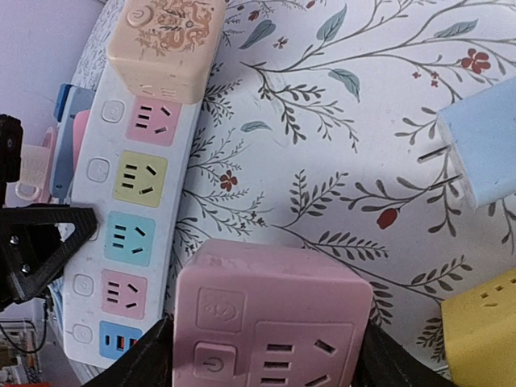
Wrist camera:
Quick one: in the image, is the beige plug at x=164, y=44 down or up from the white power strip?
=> Up.
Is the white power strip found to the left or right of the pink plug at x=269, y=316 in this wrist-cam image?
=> Left.
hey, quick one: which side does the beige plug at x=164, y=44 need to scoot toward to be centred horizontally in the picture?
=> Right.
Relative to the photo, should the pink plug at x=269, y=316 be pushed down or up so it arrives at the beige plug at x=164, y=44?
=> Up.
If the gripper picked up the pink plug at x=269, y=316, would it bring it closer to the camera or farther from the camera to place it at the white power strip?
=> Farther.
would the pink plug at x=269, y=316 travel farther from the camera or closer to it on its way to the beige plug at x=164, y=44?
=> Farther.
